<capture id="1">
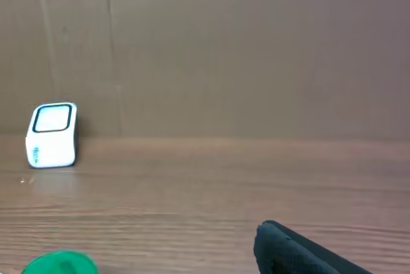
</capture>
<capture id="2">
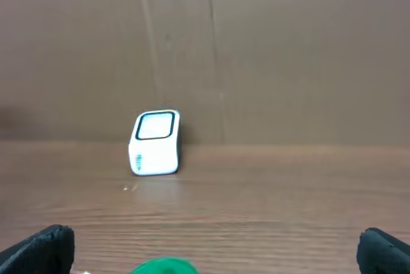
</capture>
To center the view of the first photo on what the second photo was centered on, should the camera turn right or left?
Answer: left
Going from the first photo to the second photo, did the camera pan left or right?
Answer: left
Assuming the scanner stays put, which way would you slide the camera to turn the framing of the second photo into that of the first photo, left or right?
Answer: right
